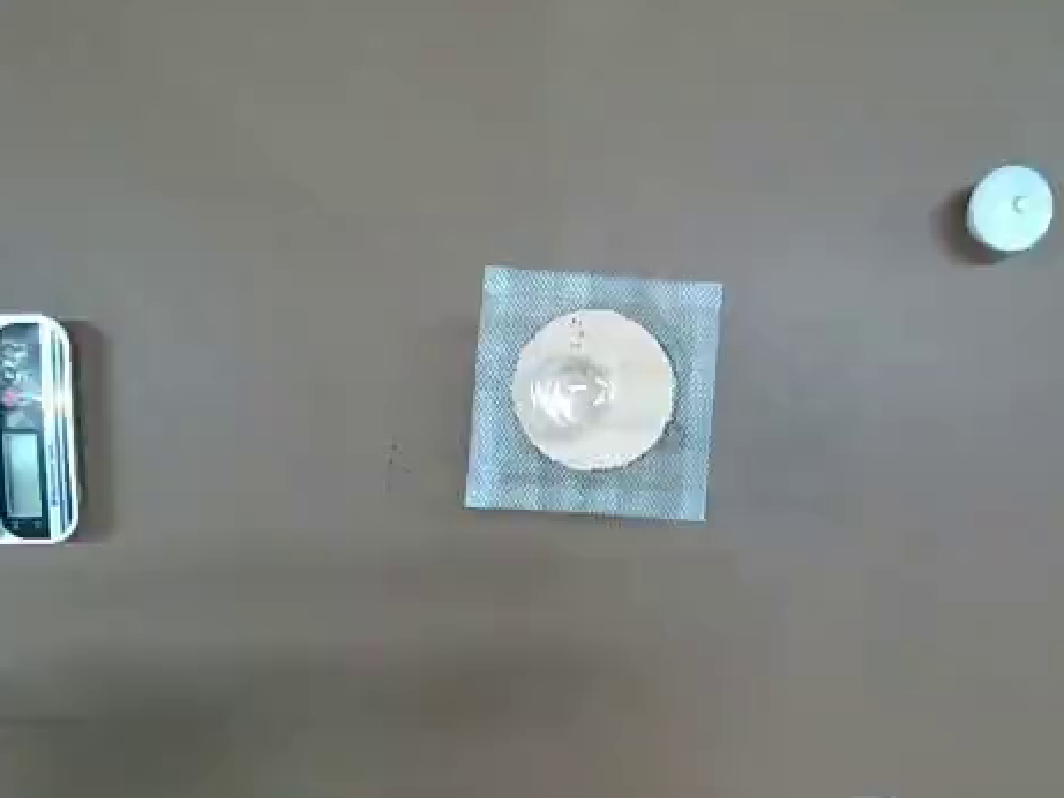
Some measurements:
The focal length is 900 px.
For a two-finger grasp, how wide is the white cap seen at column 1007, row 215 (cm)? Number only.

5.2

